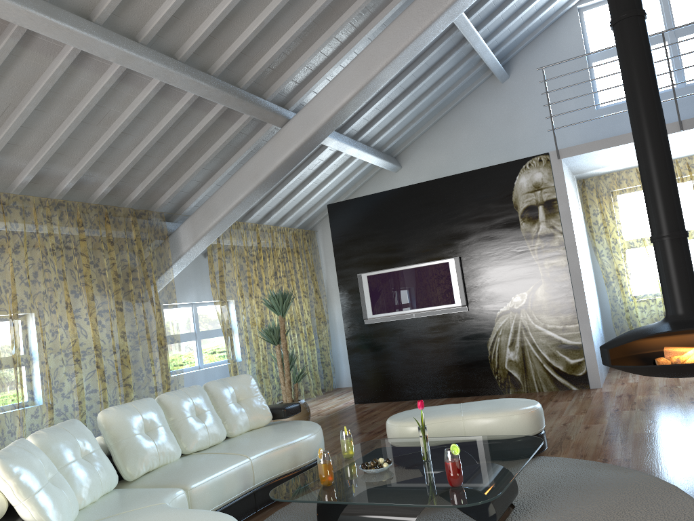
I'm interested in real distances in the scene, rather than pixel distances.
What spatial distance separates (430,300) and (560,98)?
3449 millimetres

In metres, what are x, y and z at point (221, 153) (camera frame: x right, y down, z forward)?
(-1.39, -1.18, 6.67)

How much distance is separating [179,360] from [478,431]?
863 centimetres

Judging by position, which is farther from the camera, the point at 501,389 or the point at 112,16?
the point at 501,389

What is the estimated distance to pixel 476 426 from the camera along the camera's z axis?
4093 mm

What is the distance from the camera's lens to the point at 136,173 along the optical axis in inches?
241

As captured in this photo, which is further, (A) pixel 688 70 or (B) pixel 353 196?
(B) pixel 353 196

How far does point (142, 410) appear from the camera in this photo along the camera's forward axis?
3.66 m

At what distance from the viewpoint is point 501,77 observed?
8368 millimetres

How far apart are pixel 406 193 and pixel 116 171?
3355 mm

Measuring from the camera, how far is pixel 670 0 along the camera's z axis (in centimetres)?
775

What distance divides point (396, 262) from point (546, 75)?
3.46 metres

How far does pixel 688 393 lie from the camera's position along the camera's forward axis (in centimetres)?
550

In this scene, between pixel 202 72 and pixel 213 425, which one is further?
pixel 202 72

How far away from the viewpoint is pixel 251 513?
11.9 feet

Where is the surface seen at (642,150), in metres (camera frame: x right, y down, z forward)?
(2.12, -0.79, 4.31)

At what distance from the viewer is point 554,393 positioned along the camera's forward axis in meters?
6.43

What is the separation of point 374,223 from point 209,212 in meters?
2.07

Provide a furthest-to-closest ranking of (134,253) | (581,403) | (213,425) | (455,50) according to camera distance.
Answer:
(134,253), (455,50), (581,403), (213,425)

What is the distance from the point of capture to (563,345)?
6.55m

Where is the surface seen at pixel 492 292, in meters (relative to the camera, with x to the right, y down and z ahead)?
(1.67, 0.36, 6.91)

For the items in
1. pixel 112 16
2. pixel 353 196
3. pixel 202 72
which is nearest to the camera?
pixel 112 16

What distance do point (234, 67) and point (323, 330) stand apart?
16901 millimetres
